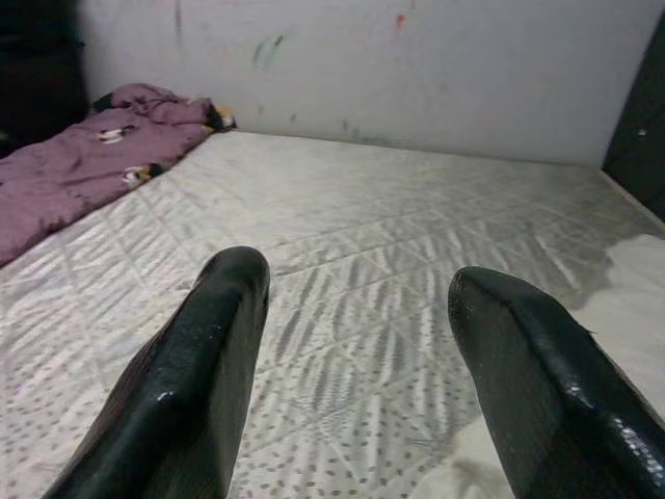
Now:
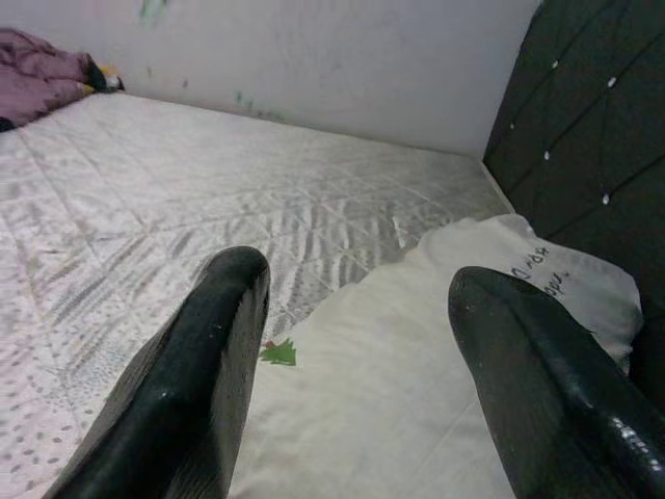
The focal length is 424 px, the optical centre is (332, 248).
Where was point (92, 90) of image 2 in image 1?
[212, 131]
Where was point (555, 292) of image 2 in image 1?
out of view
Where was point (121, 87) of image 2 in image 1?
[234, 126]
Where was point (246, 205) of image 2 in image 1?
[393, 232]
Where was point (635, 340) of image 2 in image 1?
out of view
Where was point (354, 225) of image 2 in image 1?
[504, 246]
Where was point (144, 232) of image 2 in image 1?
[314, 264]
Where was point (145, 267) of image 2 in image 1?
[330, 299]
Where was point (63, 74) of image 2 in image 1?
[189, 119]
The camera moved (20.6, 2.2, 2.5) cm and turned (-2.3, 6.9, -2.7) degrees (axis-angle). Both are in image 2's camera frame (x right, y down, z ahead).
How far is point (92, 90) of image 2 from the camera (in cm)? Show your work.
Same point in image 1: (212, 131)
Lens distortion: small
Without the rotation = (212, 131) rotated by (2.3, -6.9, 2.7) degrees = (159, 100)
Disparity in x = 159 − 92 = 67 px
Pixels from centre = 159 − 332 = -173 px
Depth = (focal length × move right − pixels from centre × move ahead) ÷ disparity = (424 × 20.6 − (-173) × 2.5) ÷ 67 = (8734.4 − (-432.5)) ÷ 67 = 9166.9 ÷ 67 = 136.8 cm
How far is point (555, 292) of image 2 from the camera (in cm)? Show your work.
Same point in image 1: out of view, so can't triangulate
Depth ≈ 49.8 cm
